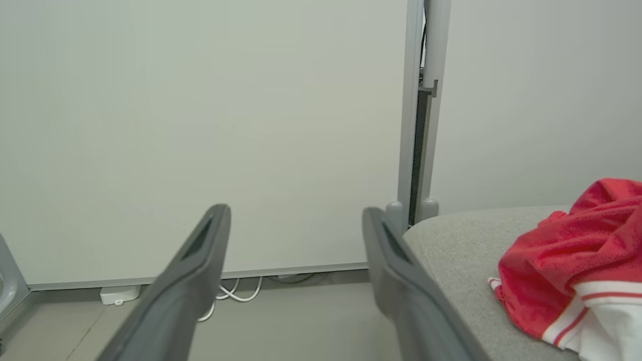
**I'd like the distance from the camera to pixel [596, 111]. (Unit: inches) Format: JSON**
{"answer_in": 29.1}

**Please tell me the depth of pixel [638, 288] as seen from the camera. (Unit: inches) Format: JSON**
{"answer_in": 8.8}

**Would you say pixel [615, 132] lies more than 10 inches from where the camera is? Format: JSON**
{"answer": true}

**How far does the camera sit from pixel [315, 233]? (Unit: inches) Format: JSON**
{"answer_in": 31.7}

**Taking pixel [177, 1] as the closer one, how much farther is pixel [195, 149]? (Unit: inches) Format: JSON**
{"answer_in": 4.1}

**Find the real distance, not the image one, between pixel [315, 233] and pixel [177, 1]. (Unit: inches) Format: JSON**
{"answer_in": 21.7}

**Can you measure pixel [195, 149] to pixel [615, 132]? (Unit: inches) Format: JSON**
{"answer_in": 36.2}

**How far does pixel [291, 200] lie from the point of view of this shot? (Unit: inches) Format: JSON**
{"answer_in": 30.2}

